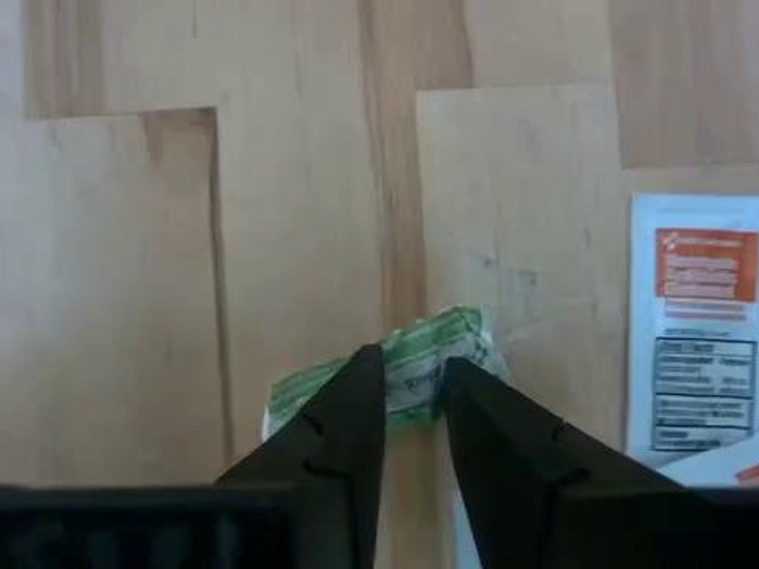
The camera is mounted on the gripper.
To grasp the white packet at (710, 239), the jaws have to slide right.
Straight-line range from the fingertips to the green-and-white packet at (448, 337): 1.7 cm.
